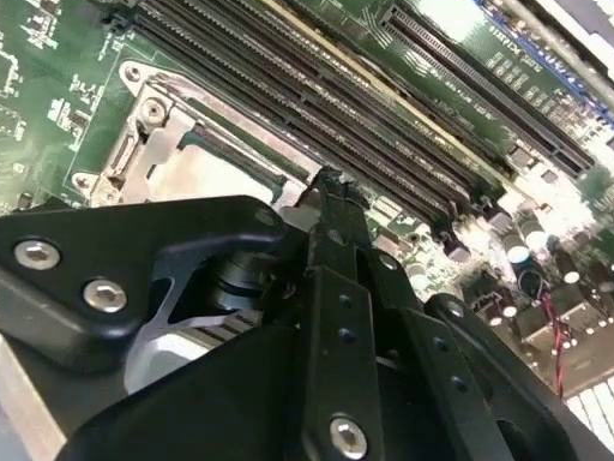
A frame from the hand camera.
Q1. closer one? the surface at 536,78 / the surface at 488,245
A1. surface at 536,78

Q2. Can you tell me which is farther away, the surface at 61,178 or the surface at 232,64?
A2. surface at 61,178

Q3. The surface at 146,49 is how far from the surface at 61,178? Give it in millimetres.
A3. 71

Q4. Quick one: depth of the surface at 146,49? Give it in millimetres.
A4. 160

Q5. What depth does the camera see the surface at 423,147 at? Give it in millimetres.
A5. 171

